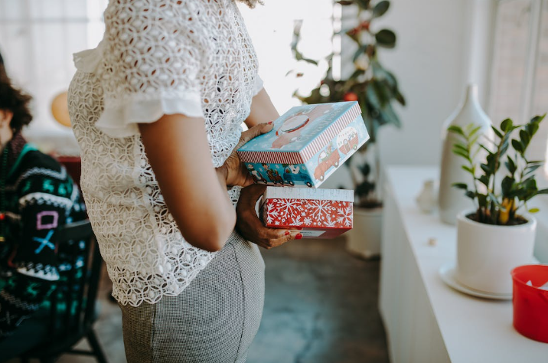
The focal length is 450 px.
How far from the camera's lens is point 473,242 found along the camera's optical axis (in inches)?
40.1

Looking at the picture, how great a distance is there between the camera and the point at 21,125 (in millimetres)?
1486

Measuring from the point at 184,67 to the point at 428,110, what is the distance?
3.23m

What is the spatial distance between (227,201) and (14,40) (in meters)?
4.41

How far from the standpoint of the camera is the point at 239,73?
0.70 meters

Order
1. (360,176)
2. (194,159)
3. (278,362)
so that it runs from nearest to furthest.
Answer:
(194,159), (278,362), (360,176)

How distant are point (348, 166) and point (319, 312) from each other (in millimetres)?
1199

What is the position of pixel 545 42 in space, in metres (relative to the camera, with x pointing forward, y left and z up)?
(1.91, -1.15, 0.59)

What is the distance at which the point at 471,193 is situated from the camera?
42.4 inches

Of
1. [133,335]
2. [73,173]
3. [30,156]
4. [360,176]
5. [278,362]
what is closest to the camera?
[133,335]

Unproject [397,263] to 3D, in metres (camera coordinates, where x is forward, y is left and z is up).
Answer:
(1.78, -0.49, -0.33)

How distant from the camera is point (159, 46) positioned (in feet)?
1.81

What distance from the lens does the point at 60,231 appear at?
1.31 metres

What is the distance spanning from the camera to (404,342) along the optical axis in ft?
4.91

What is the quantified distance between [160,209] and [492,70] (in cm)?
256

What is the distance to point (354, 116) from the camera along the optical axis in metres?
0.76

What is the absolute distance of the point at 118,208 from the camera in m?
0.71

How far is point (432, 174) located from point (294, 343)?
3.63 feet

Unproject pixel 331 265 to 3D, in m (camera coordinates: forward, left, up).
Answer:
(3.17, -0.40, -0.59)

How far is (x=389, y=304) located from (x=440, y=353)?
114 cm

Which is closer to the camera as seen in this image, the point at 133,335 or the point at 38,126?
the point at 133,335

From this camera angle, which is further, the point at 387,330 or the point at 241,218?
the point at 387,330
